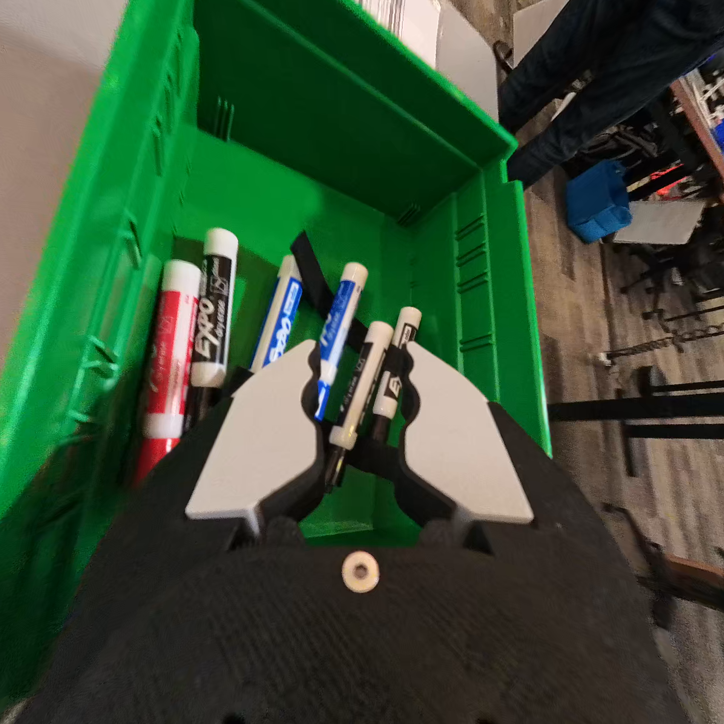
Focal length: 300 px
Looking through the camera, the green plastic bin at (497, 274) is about 208 millimetres away.
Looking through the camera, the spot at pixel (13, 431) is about 67 millimetres away.
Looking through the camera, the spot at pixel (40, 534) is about 83 millimetres away.
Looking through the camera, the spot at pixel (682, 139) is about 1628 millimetres away.
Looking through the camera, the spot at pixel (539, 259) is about 1879 millimetres away.
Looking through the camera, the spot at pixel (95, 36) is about 183 millimetres away.
